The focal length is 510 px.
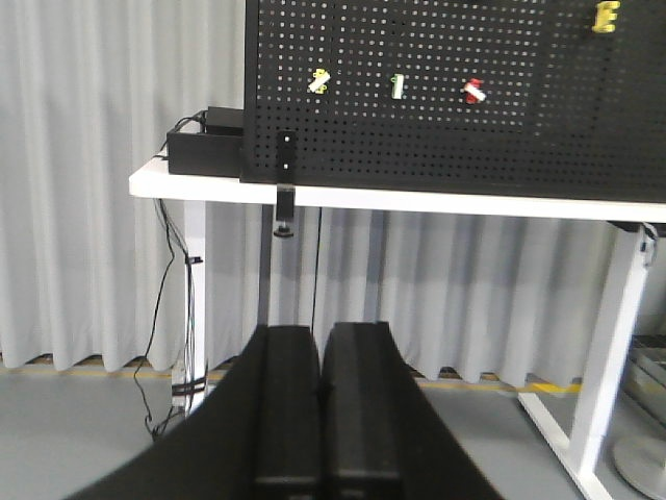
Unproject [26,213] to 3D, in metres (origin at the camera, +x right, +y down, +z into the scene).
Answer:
(-0.912, -0.046, 1.606)

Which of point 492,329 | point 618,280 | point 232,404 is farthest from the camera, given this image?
point 492,329

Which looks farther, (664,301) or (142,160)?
(664,301)

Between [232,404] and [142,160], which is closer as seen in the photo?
[232,404]

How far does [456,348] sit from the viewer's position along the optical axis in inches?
72.03

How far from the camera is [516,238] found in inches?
66.97

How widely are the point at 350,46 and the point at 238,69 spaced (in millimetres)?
771

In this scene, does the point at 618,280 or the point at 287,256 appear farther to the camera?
the point at 287,256

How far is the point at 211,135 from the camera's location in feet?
2.895

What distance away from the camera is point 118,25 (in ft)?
4.822

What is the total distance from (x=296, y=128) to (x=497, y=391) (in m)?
1.385

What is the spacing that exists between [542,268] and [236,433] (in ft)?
5.844

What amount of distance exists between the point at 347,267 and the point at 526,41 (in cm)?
97.3

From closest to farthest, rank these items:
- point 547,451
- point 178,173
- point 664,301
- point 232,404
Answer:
1. point 232,404
2. point 178,173
3. point 547,451
4. point 664,301

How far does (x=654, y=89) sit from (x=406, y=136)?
43.0 centimetres

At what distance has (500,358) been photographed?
1.836 meters

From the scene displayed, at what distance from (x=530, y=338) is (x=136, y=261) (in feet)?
4.398

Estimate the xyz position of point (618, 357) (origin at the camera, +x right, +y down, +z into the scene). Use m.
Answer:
(0.754, 0.329, 1.310)

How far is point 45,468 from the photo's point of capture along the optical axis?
1.327m

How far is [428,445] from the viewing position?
0.078 meters

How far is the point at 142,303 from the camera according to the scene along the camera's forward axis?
169.5 centimetres

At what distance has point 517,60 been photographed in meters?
0.855

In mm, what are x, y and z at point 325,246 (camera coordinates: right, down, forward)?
(14, 59, 1624)
